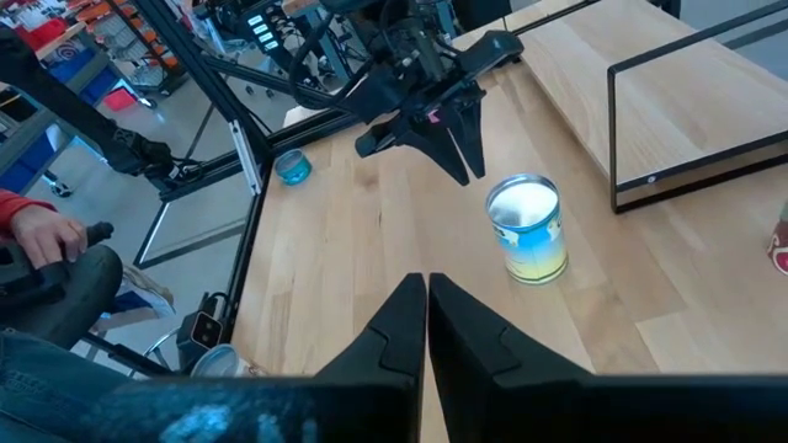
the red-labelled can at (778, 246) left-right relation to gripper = right
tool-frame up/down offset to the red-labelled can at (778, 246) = down: 8.5 centimeters
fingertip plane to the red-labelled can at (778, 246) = 20.9 centimeters
